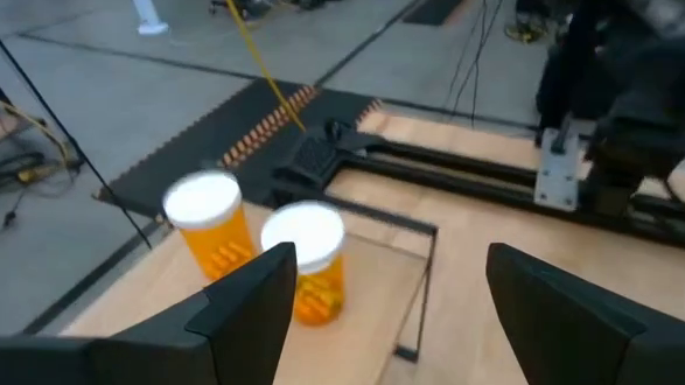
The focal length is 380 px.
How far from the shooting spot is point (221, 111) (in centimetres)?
248.0

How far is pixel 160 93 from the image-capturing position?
272.8cm

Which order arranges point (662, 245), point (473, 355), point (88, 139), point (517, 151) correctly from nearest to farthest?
point (473, 355), point (662, 245), point (517, 151), point (88, 139)

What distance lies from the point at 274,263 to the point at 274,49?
3439 mm

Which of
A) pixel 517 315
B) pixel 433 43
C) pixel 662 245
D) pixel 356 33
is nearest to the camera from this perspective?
pixel 517 315

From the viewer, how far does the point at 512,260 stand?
9.0 cm

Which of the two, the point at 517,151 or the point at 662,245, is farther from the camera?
the point at 517,151

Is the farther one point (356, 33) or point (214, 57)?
point (356, 33)

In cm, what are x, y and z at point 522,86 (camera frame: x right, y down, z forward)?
(121.0, -71.0, 249.6)

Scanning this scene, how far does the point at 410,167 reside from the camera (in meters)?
0.558

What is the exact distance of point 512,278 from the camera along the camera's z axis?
8.9cm

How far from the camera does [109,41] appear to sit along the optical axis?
11.865 feet

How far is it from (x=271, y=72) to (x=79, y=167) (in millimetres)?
1413

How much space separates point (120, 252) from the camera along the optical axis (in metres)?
1.610

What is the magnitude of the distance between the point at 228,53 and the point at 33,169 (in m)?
1.715

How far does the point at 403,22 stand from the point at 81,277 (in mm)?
3218

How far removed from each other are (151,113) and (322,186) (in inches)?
93.22

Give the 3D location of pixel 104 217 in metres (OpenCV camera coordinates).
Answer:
(-1.104, 0.117, 1.786)

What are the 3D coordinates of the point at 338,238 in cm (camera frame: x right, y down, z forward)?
(-0.2, 2.4, 19.9)

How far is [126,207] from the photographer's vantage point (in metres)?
1.831

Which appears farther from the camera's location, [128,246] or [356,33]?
[356,33]

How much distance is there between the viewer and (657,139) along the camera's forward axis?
37.1 centimetres

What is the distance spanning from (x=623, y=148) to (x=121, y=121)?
270.5 cm
